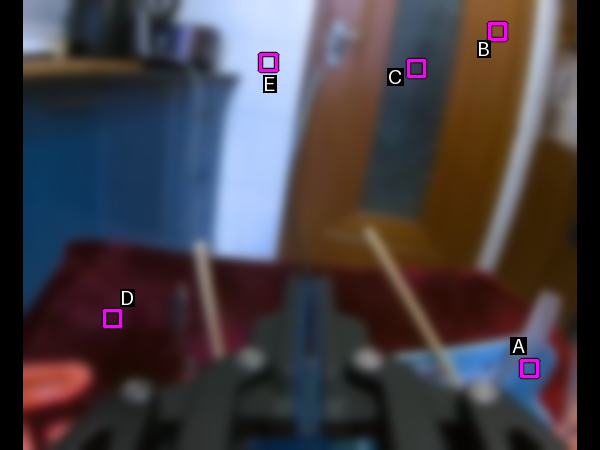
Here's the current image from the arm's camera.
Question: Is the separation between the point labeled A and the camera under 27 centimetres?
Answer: Yes

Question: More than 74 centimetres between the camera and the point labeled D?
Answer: No

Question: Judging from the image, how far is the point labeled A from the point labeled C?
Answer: Around 127.0 centimetres.

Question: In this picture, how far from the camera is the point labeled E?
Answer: 132.6 centimetres, roughly.

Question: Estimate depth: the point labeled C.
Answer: About 122.6 centimetres from the camera.

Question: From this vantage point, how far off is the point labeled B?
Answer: The camera is 110.9 centimetres from the point labeled B.

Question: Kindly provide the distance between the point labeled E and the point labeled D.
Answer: Estimated: 125.4 centimetres.

